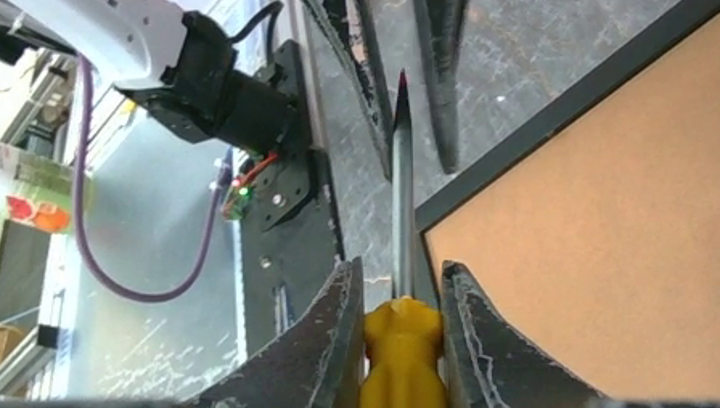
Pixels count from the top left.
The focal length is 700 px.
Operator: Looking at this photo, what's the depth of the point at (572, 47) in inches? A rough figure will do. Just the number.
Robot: 16
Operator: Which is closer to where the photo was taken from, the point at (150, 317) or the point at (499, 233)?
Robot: point at (499, 233)
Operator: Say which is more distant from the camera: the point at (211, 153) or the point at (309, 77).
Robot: point at (211, 153)
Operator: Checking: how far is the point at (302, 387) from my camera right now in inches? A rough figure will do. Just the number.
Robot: 3
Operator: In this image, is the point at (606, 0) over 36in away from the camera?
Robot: no
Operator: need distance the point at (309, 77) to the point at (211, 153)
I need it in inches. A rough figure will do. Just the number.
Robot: 6
